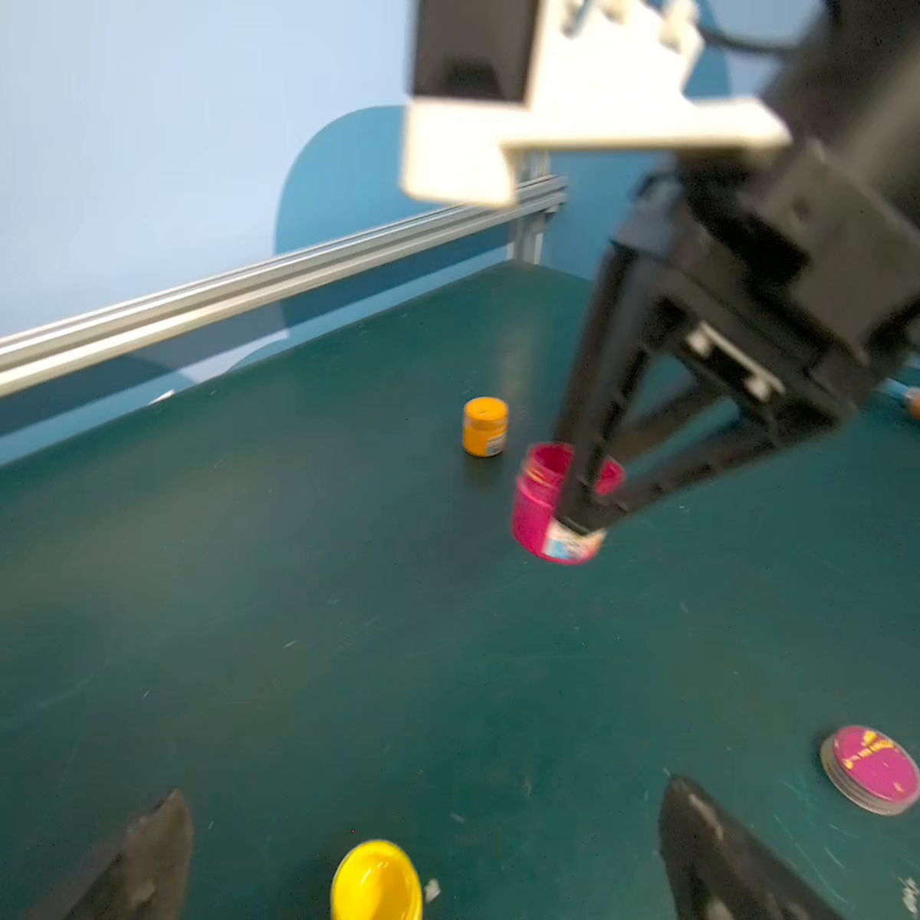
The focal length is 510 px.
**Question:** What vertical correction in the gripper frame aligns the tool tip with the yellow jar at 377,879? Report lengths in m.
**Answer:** down 0.111 m

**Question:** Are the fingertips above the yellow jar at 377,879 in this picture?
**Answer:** yes

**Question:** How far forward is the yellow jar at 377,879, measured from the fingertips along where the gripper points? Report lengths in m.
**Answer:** roughly 0.047 m

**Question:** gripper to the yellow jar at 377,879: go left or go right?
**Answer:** left

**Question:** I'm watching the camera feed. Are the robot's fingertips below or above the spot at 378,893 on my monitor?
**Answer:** above

